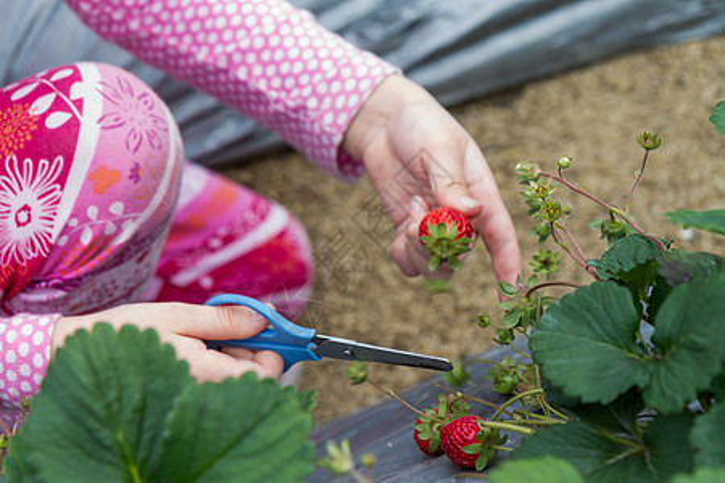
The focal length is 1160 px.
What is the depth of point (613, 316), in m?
0.472
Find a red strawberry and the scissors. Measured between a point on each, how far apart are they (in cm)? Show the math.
Red strawberry: at (469, 441), depth ≈ 55.6 cm
Scissors: at (314, 342), depth ≈ 62.4 cm
Difference across the image ≈ 8.8 cm
Depth difference = 62.4 - 55.6 = 6.8 cm
Straight-line distance = sqrt(difference across the image^2 + depth difference^2) = sqrt(8.8^2 + 6.8^2) = 11.1 cm
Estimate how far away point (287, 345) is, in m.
0.628
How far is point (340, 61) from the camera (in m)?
0.873
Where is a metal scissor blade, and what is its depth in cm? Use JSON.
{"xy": [374, 353], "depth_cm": 62.9}
